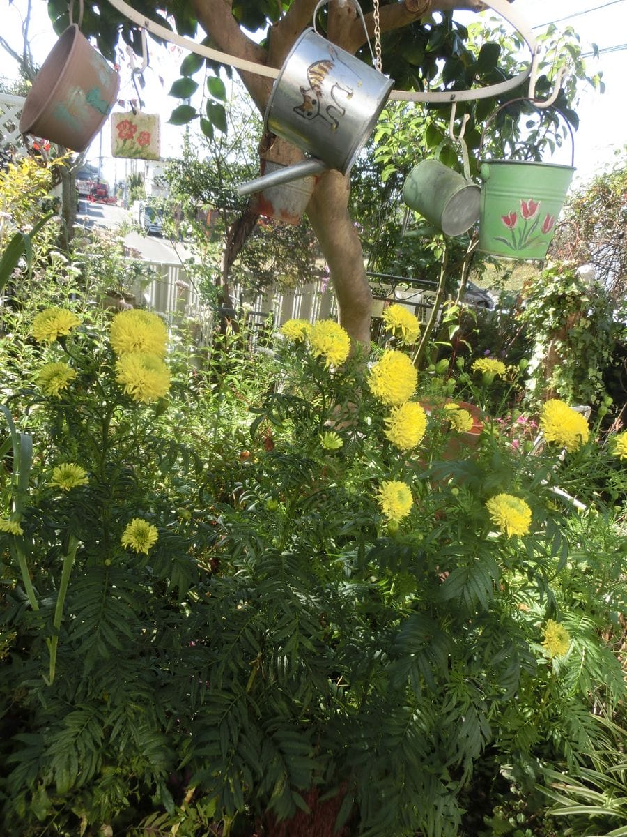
The spot at 65,131 has a depth from the camera of 37.0 in.
The camera sees the copper colored pot at pixel 70,93 at a depth of 35.9 in.
The estimated depth of the garden ornament at pixel 521,201 from the camera is 37.4 in.
Between the spot at 357,109 and the spot at 513,169, the greater distance from the camera belongs to the spot at 513,169.
From the copper colored pot at pixel 70,93 to the garden ornament at pixel 521,201 it is 24.8 in.
The depth of the spot at 526,201 is 37.4 in.
